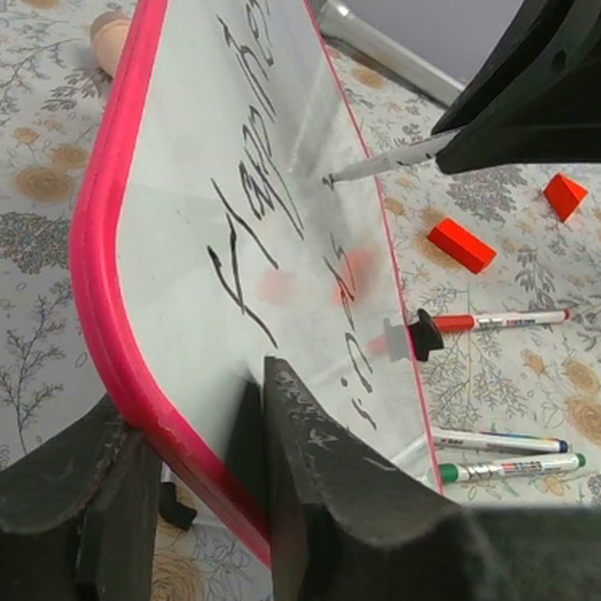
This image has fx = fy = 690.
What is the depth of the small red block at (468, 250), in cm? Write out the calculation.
Physical span ≈ 5.1 cm
Endpoints: (436, 227), (488, 264)
Span in pixels = √((488 - 436)² + (264 - 227)²) = 64 px
Distance = focal length × physical span / span in pixels = 690 × 5.1 / 64 = 55.0 cm
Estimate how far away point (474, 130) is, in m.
0.30
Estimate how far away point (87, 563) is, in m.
0.07
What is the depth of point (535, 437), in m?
0.43
